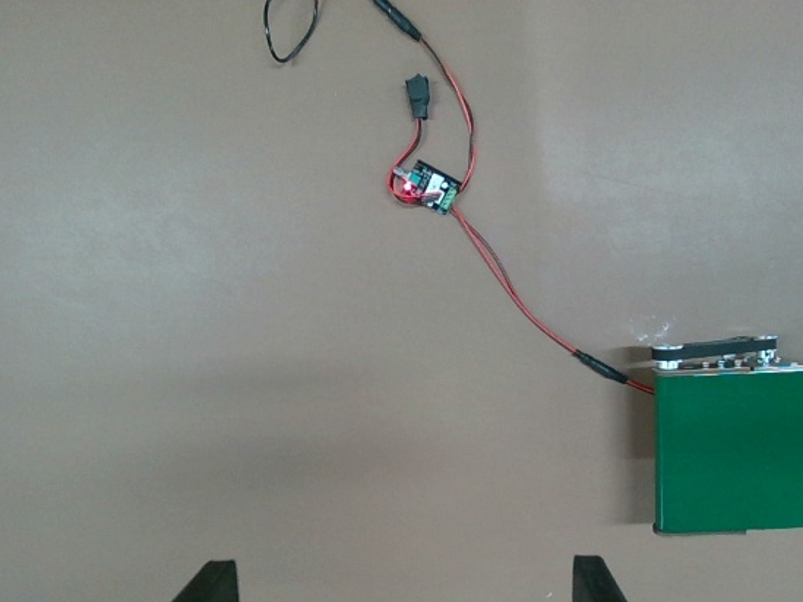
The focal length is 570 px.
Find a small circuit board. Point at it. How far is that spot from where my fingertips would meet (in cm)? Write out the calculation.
Where the fingertips would meet: at (409, 571), depth ≈ 16.4 cm
Small circuit board: at (432, 183), depth ≈ 54.5 cm
Ahead = object depth - fingertip depth = 54.5 - 16.4 = 38.1 cm
Right of the fingertips ≈ -0.2 cm
Down from the fingertips ≈ -22.9 cm
Straight-line distance = √(ahead² + right² + down²) = √(38.1² + (-0.2)² + (-22.9)²) = 44.5 cm
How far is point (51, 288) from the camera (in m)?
0.591
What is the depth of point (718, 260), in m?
0.553
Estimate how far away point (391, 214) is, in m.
0.562
